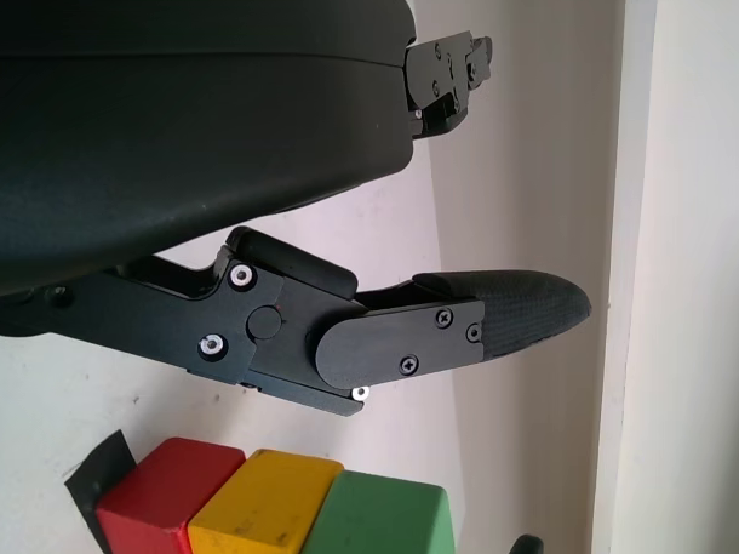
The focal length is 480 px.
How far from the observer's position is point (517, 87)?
487mm

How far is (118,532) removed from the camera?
177 mm

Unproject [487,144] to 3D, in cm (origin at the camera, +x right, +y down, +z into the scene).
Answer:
(13.1, -14.6, 52.2)

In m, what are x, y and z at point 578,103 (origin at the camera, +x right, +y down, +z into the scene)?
(0.210, -0.174, 0.471)

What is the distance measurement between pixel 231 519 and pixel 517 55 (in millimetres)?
480

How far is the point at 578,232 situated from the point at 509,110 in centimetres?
15.4

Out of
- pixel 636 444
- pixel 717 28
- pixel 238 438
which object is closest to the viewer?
pixel 238 438

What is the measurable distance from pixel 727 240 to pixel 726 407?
0.695 feet

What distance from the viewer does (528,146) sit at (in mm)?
507

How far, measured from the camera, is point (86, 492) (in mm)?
179

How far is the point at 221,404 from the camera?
0.851 ft

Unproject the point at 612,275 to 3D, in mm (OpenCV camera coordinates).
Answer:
(267, -1, 518)

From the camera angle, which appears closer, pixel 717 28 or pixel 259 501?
pixel 259 501

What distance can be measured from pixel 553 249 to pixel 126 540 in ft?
1.62

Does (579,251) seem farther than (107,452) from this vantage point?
Yes

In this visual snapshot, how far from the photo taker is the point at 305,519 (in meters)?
0.16

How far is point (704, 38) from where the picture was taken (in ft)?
1.38

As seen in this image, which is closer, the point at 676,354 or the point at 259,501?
the point at 259,501

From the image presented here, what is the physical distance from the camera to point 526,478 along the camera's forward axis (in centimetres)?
70.4

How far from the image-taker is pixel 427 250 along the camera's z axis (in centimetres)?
56.2

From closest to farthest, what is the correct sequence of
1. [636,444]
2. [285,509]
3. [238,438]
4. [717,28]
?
[285,509] → [238,438] → [717,28] → [636,444]

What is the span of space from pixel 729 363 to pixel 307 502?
56.3 cm

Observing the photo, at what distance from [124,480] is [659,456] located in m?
0.66
